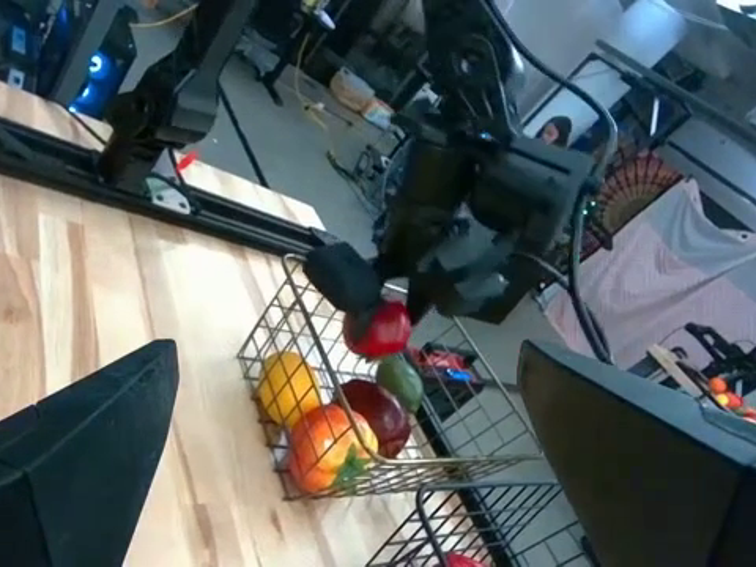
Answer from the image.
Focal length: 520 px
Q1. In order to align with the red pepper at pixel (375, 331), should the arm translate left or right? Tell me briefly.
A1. Right, that's it.

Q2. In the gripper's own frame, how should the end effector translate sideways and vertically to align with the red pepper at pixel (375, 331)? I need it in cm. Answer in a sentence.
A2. Go 4.5 centimetres right and 15.2 centimetres down.

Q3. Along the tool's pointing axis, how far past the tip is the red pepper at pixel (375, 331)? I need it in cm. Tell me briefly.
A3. About 32.7 centimetres along the axis.

